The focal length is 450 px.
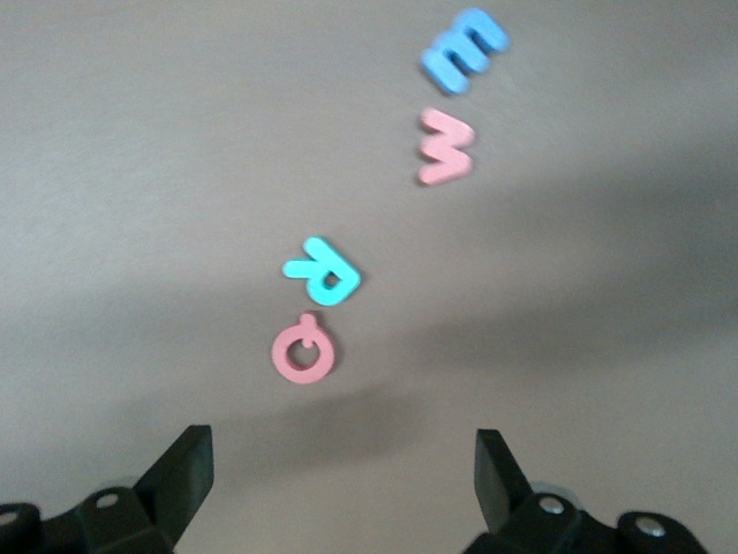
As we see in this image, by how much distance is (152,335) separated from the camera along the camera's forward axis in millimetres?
240

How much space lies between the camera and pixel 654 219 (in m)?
0.238

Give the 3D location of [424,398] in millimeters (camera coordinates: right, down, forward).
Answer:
(29, 66, 252)

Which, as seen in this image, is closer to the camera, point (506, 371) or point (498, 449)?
point (498, 449)

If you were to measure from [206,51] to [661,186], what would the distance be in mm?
243

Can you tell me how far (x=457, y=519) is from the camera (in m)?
0.266

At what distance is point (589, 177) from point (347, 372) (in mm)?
166

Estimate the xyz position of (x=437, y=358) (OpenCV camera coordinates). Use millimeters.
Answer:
(36, 42, 248)

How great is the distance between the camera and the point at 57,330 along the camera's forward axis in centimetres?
23.8

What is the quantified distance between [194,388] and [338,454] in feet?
0.292

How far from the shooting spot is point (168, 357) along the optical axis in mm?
243

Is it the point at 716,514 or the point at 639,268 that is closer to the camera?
the point at 639,268

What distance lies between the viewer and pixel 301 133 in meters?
0.225

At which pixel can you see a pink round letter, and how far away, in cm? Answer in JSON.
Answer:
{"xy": [306, 352], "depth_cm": 24.4}

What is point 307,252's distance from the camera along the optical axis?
228 millimetres

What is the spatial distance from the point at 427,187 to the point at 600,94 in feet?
0.327

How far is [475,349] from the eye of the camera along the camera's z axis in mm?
248

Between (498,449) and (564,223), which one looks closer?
(498,449)
